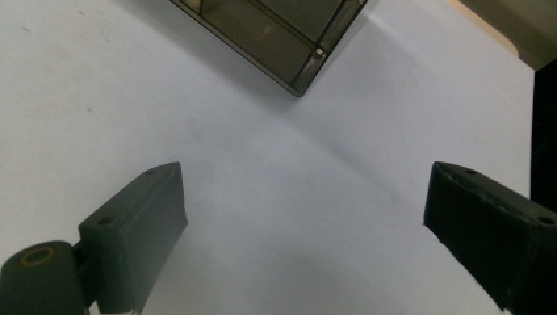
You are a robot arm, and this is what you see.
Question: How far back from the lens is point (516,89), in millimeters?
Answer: 292 millimeters

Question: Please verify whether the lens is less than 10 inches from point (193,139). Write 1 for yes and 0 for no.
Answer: 1

